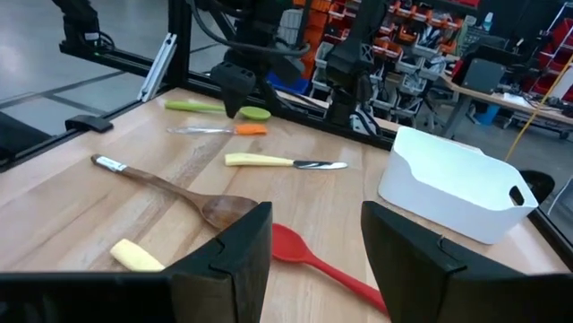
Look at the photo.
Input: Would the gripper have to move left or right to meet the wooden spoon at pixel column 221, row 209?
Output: Left.
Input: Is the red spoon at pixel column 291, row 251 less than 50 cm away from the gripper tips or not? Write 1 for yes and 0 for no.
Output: 1
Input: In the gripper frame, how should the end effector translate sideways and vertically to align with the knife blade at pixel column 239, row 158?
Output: The in-plane displacement from the gripper axis to the knife blade at pixel column 239, row 158 amounts to 8.5 cm to the left and 9.1 cm down.
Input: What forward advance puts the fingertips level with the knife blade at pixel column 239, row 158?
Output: About 31.7 cm.
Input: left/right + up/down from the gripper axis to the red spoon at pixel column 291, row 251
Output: The alignment correction needed for the red spoon at pixel column 291, row 251 in the tool frame is 0.8 cm to the left and 14.0 cm down.
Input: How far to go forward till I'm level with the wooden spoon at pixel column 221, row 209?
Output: Approximately 19.5 cm.
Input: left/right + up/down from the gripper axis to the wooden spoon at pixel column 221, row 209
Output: You'd move 8.8 cm to the left and 11.0 cm down.
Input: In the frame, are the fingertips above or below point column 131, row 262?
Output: In the frame, the fingertips are above point column 131, row 262.
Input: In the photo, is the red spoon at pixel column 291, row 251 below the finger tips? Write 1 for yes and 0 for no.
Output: 1.
